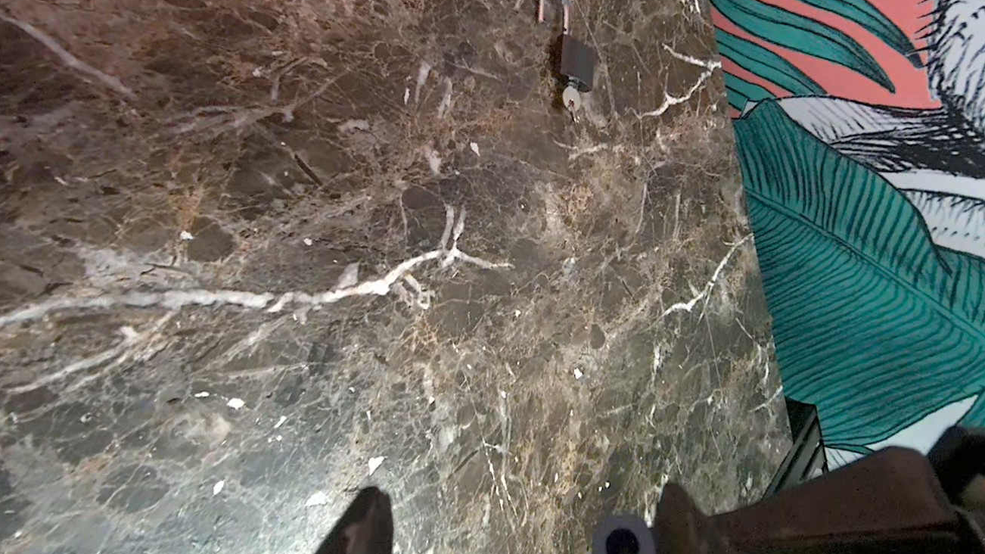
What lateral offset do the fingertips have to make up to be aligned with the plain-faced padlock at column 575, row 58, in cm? I'd say 4.1 centimetres right.
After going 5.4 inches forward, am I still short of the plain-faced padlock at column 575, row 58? yes
